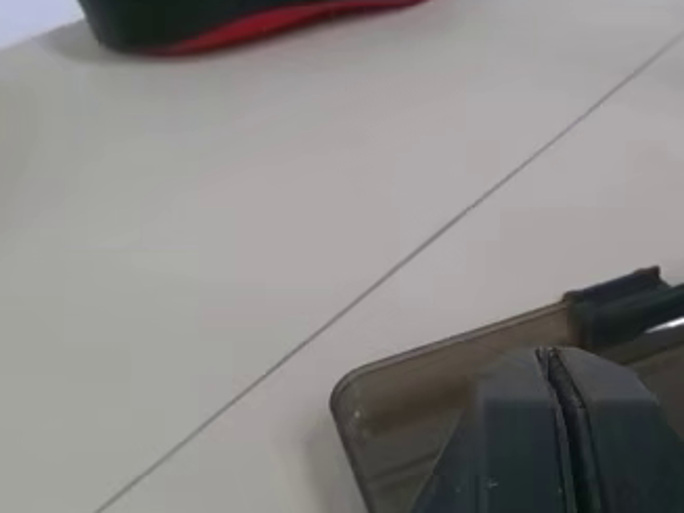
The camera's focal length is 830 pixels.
Prompt: Let me know the depth of the spot at pixel (x=586, y=438). Reply in plain English.
Response: Around 6.7 cm.

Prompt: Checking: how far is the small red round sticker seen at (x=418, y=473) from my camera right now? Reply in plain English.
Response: I don't see any small red round sticker in this image.

